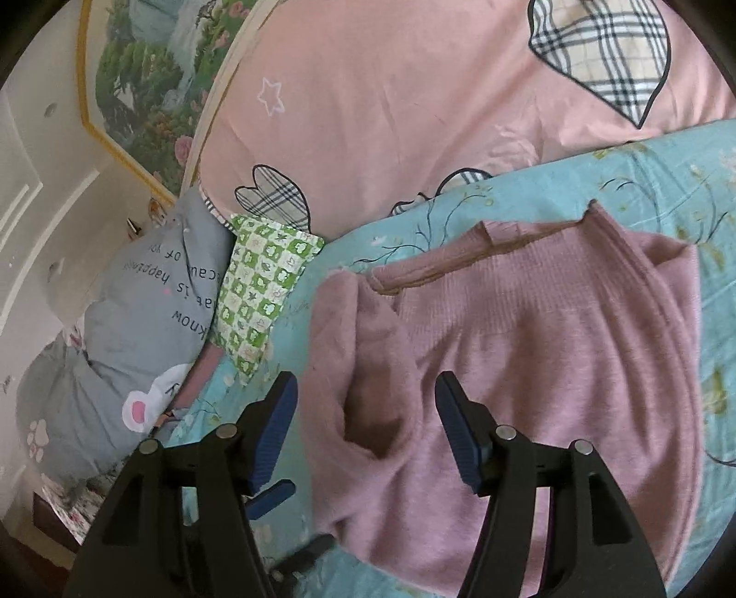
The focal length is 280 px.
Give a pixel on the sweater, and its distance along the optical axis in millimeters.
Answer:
(552, 359), 146 millimeters

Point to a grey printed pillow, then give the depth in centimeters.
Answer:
(138, 330), 49.7 centimeters

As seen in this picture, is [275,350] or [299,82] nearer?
[299,82]

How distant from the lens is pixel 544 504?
0.12m

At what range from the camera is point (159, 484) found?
48mm

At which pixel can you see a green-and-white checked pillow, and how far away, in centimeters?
[263, 290], 57.5 centimeters

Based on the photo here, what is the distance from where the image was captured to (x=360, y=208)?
446 mm

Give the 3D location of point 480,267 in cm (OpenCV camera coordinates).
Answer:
(10.2, -3.2, 23.6)

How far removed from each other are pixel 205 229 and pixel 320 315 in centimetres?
50.3

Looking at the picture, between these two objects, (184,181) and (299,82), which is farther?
(184,181)

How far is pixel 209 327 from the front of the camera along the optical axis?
0.60 meters

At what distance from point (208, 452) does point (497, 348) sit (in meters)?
0.19

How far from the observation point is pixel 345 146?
1.120 ft

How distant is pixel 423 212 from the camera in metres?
0.36

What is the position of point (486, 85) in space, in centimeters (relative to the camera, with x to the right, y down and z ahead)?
(12.7, -22.8, 20.9)

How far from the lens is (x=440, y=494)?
0.534ft

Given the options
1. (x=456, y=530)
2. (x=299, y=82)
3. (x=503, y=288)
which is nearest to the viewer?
(x=456, y=530)

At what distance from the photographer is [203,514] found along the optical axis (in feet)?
0.14

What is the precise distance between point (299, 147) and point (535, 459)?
0.43 meters

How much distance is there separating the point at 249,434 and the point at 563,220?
0.28 meters
